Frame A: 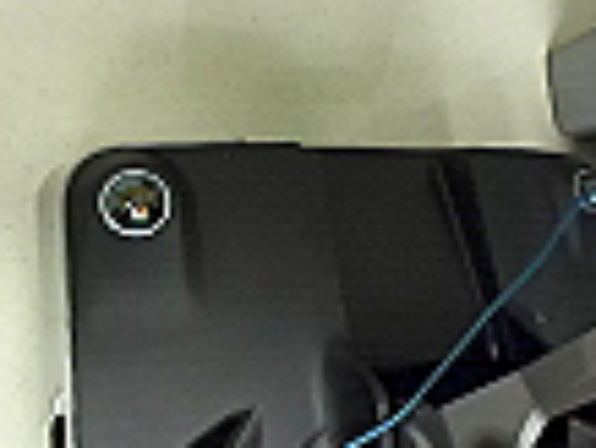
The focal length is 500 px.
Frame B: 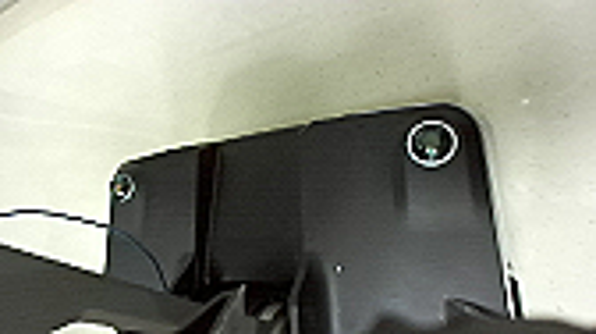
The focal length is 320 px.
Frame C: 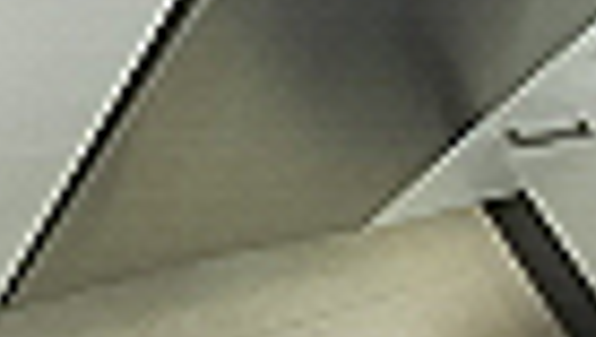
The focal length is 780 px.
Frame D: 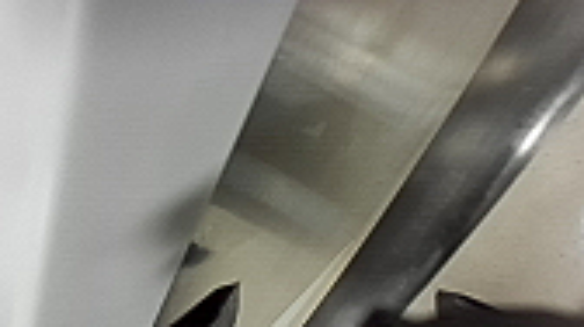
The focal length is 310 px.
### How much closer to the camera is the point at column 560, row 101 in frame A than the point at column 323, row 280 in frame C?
0.33 m

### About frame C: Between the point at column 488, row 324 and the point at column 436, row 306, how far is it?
0.13 m

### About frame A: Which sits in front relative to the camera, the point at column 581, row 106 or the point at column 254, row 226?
the point at column 254, row 226

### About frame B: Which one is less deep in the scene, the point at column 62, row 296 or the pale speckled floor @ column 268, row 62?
the point at column 62, row 296

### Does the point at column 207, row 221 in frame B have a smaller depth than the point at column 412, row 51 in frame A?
yes

